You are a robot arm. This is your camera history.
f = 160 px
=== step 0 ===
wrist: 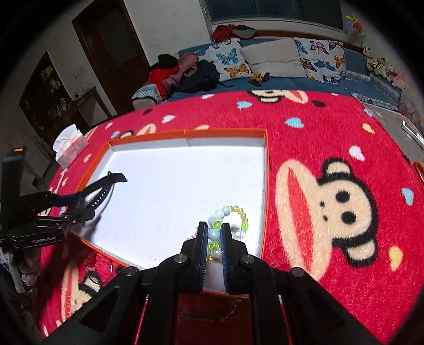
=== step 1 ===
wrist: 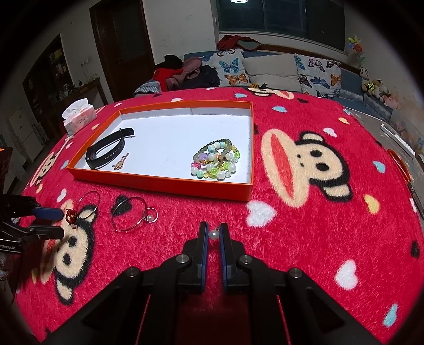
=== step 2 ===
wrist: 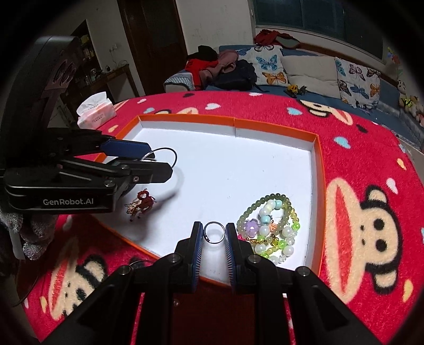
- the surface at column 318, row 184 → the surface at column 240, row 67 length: 141 cm.
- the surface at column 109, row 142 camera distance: 14 cm.
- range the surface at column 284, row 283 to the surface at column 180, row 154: 20 cm.
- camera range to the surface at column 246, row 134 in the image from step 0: 21 cm.
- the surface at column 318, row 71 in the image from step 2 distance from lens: 102 cm.
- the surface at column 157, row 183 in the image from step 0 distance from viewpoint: 22 cm.
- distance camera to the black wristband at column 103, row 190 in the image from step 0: 21 cm.
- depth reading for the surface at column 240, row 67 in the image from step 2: 113 cm.
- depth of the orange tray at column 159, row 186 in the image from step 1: 18 cm.
